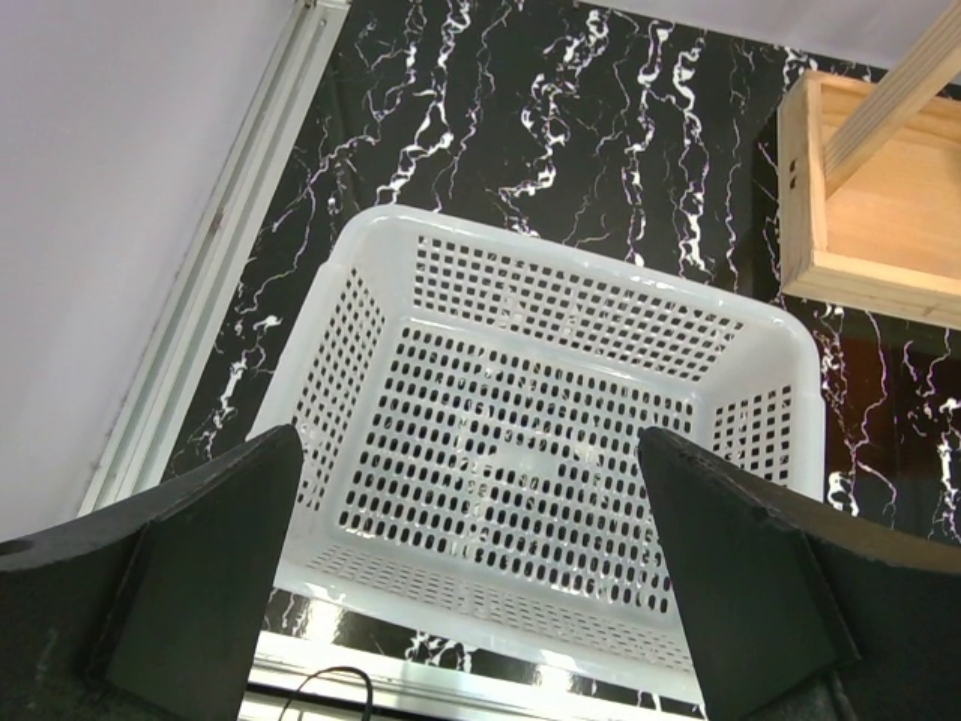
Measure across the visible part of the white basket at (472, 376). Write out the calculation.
True size: about 26.3 cm
Opposite edges: (484, 646), (595, 256)
Size in pixels = sqrt((595 - 484)^2 + (646 - 256)^2) = 405 px
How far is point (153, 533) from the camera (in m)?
0.08
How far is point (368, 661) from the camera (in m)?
0.41
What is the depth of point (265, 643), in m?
0.41
